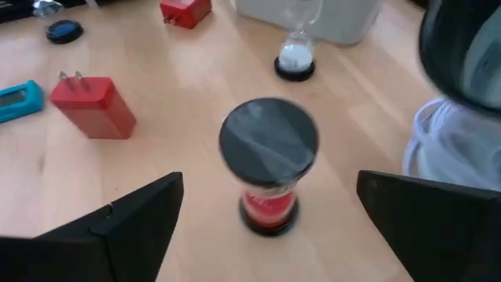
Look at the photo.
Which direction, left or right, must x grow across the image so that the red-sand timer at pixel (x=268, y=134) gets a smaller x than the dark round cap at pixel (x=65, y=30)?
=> Left
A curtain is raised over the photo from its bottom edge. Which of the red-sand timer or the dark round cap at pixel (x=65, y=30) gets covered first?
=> The red-sand timer
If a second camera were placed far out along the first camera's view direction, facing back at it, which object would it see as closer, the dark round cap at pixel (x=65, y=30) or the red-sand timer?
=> The dark round cap
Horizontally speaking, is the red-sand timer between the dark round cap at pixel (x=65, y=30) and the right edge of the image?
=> Yes
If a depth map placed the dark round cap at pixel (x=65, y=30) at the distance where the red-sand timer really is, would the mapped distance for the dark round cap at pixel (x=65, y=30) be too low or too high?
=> Too low
